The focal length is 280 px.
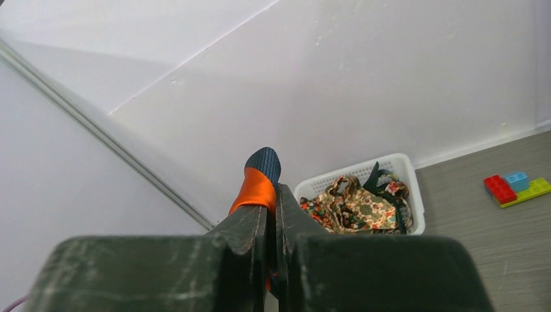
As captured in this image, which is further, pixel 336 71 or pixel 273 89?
pixel 273 89

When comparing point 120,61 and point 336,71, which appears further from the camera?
point 120,61

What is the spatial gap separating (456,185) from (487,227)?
5.25 inches

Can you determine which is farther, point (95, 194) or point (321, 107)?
point (95, 194)

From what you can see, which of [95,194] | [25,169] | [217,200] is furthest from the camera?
[217,200]

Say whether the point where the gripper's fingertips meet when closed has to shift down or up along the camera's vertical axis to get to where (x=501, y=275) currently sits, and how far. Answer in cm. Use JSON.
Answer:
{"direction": "down", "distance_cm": 21.0}

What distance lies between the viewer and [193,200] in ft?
3.645

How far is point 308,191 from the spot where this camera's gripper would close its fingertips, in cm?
74.9

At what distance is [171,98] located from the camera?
2.663ft

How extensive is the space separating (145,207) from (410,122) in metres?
0.897

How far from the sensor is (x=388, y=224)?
26.69 inches

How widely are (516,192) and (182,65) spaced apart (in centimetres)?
83.6

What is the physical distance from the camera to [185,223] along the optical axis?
3.628 ft

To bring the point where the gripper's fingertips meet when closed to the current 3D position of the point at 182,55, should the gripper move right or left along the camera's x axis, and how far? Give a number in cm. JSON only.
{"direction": "left", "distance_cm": 24.0}

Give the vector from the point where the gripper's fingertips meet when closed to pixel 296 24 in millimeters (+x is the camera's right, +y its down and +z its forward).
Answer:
(47, -316, 483)

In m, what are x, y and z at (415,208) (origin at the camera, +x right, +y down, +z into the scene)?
(0.306, 0.114, 0.619)

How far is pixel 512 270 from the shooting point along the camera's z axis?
1.738 feet

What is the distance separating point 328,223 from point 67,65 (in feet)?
2.811

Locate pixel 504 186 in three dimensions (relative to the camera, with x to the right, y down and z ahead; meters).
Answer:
(0.494, 0.064, 0.604)

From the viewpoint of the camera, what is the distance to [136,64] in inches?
29.75

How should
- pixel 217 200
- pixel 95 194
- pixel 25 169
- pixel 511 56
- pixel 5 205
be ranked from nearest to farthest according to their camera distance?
pixel 511 56 → pixel 5 205 → pixel 25 169 → pixel 95 194 → pixel 217 200

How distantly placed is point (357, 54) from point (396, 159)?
29.2 cm

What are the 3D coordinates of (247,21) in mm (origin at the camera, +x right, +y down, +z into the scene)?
(-69, -312, 644)

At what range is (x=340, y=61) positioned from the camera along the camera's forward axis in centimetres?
67.3

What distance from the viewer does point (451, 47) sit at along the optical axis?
61.4cm

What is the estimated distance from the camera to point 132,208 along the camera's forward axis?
37.07 inches

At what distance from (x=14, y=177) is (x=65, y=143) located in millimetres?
160
